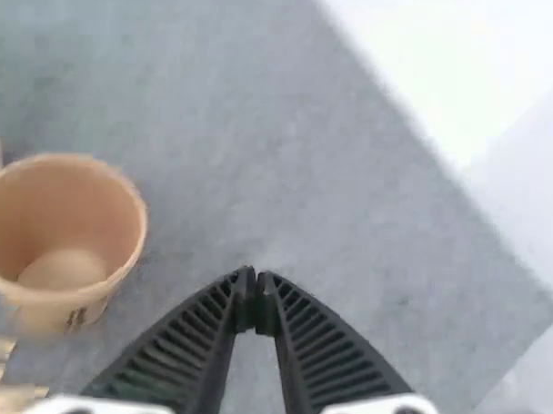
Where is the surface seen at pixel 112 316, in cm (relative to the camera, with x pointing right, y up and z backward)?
(-10.6, -7.1, -27.0)

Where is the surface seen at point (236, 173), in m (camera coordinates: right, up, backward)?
(-0.037, 0.030, -0.374)

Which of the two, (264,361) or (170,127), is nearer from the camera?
(264,361)

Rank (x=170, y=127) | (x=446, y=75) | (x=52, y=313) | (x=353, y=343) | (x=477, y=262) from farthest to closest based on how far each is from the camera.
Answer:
(x=446, y=75), (x=477, y=262), (x=170, y=127), (x=52, y=313), (x=353, y=343)

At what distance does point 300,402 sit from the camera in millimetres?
81

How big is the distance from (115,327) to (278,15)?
442 millimetres

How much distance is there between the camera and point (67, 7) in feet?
1.320

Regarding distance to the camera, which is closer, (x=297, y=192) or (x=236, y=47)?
(x=297, y=192)

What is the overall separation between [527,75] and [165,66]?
37.9 centimetres

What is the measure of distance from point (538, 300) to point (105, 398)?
48.7 cm

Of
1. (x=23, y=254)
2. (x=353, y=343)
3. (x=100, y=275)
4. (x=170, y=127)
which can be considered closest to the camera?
(x=353, y=343)

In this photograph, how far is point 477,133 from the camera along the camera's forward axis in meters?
0.487

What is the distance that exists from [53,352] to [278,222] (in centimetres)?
19.1

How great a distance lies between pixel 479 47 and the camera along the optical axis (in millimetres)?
461

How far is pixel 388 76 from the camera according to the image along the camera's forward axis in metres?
0.558

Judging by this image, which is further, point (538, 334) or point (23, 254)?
point (538, 334)

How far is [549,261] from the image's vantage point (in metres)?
0.462

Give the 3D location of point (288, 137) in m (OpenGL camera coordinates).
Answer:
(0.013, 0.073, -0.427)

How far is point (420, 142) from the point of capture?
0.517 metres

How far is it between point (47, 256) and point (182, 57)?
0.819 feet

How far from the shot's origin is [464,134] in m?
0.499

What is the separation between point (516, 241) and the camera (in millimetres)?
478

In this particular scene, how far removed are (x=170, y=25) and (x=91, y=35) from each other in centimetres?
8.7
